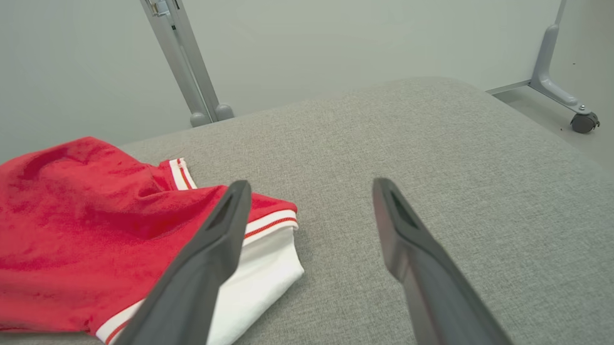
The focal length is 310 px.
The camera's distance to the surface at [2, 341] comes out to 22.2cm.
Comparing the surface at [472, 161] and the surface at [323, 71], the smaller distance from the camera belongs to the surface at [472, 161].
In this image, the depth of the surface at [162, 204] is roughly 24.5cm.
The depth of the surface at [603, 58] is 115.5cm.
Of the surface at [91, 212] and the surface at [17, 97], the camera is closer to the surface at [91, 212].
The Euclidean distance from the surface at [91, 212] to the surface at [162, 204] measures 6.1cm.
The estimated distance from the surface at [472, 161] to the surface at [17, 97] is 84.0cm.
